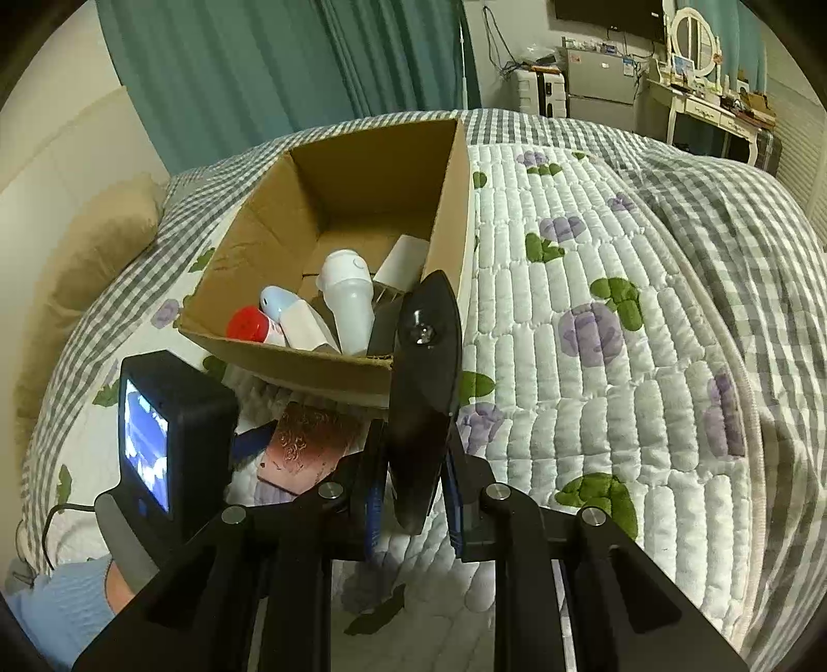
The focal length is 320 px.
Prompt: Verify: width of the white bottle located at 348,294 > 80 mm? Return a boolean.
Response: False

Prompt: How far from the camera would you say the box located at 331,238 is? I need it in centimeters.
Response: I'd estimate 33.9 cm.

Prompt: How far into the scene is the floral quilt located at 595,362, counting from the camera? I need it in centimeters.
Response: About 16.5 cm.

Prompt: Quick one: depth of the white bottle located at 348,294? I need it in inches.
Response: It's roughly 9.7 in from the lens.

